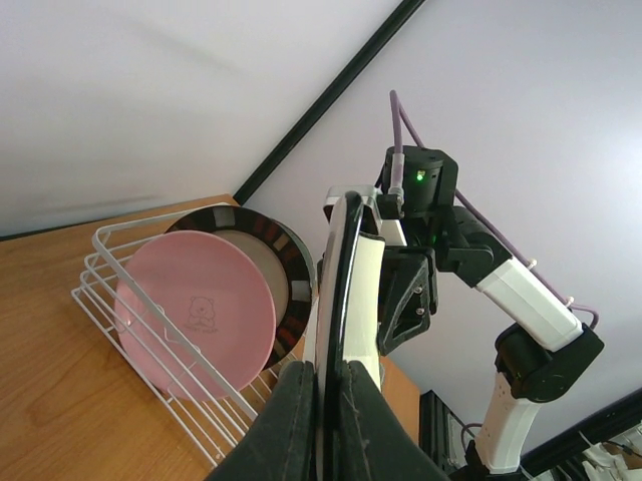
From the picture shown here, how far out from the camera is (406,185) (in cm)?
37.5

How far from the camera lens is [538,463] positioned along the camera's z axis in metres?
0.956

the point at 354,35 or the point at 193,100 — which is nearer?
the point at 193,100

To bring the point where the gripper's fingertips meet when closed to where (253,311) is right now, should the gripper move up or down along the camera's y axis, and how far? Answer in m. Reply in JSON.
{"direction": "down", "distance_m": 0.044}

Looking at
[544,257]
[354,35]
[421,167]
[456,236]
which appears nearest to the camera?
[421,167]

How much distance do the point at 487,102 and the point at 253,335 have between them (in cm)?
77.0

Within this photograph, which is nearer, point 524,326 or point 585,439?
point 524,326

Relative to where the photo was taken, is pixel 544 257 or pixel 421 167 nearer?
pixel 421 167

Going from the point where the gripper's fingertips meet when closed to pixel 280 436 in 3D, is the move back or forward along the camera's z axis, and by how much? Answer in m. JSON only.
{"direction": "back", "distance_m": 0.036}

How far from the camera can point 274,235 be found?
504 millimetres

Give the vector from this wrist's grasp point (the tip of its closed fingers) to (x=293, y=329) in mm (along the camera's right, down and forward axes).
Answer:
(-32, 77, 405)

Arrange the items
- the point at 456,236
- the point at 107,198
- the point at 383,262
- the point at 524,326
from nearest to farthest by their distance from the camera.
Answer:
the point at 383,262 → the point at 456,236 → the point at 524,326 → the point at 107,198

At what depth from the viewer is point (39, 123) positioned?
0.395 metres

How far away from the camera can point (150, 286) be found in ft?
1.523

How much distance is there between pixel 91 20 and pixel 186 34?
0.122m

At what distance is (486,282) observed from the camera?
0.432m

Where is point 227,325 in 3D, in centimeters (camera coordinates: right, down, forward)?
(-10.7, 9.9, 46.4)

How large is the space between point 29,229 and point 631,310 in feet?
3.817

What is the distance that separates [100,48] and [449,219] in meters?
0.389

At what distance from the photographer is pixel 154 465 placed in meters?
0.407

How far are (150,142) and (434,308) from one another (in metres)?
0.457

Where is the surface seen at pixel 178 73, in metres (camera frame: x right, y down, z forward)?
(-0.178, -0.214, 0.496)

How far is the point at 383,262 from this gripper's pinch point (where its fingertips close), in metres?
0.240

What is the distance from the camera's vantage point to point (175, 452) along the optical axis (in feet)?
1.417

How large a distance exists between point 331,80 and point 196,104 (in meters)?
0.452

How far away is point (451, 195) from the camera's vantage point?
397 mm

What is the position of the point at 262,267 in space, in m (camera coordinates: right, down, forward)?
(-0.070, 0.032, 0.496)
